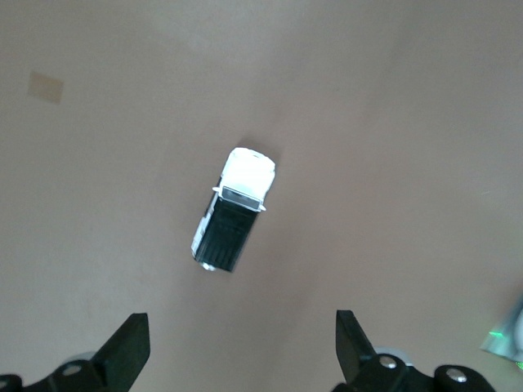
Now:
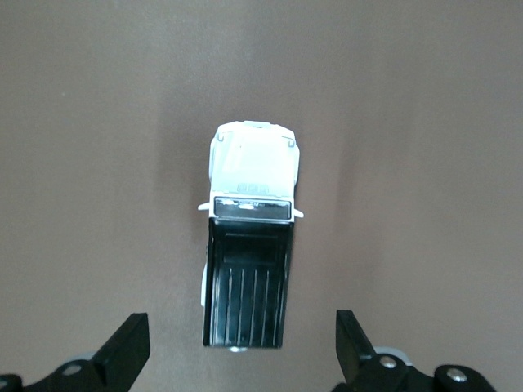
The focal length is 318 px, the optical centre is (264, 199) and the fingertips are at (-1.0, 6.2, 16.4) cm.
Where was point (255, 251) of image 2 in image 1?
[235, 220]
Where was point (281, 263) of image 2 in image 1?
[248, 229]
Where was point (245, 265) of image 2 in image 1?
[228, 225]
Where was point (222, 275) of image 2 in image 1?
[214, 226]
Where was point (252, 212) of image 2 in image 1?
[240, 200]
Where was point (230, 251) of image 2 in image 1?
[223, 216]
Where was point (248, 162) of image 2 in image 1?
[246, 174]
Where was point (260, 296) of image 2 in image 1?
[230, 243]
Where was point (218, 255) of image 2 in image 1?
[216, 215]
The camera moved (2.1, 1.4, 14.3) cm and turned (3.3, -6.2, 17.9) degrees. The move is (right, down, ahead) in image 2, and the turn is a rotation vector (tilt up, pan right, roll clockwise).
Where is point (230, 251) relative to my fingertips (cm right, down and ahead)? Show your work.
In image 1: (223, 216)
Lens distortion: small
Without the rotation = (223, 216) rotated by (-3.3, 6.2, -17.9) degrees = (267, 240)
Parallax in x = 267 − 230 = 37 px
Pixels from centre = 267 − 264 = 3 px
Depth = (focal length × move right − pixels from centre × move ahead) / parallax = (318 × 2.1 − 3 × 14.3) / 37 = (667.8 − 42.9) / 37 = 624.9 / 37 = 16.9 cm
Right of the camera = (x − centre x) × depth / focal length = (230 − 264) × 16.9 / 318 = -1.8 cm
Down from the camera = (y − centre y) × depth / focal length = (251 − 199) × 16.9 / 318 = 2.8 cm
Offset = (right, down, depth) − fingertips = (-1.8, 2.8, 16.9) − (-1.0, 6.2, 16.4) = (-0.8, -3.4, 0.5) cm
Would closing now pinch that exact spot? no
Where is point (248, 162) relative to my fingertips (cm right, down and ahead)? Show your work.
In image 1: (246, 174)
Lens distortion: small
Without the rotation = (246, 174) rotated by (-3.3, 6.2, -17.9) degrees = (276, 193)
Parallax in y = 193 − 162 = 31 px
Pixels from centre = 193 − 199 = -6 px
Depth = (focal length × move down − pixels from centre × move ahead) / parallax = (318 × 1.4 − (-6) × 14.3) / 31 = (445.2 − (-85.8)) / 31 = 531 / 31 = 17.1 cm
Right of the camera = (x − centre x) × depth / focal length = (248 − 264) × 17.1 / 318 = -0.9 cm
Down from the camera = (y − centre y) × depth / focal length = (162 − 199) × 17.1 / 318 = -2.0 cm
Offset = (right, down, depth) − fingertips = (-0.9, -2.0, 17.1) − (-1.0, 6.2, 16.4) = (0.1, -8.2, 0.7) cm
Would closing now pinch that exact spot? no
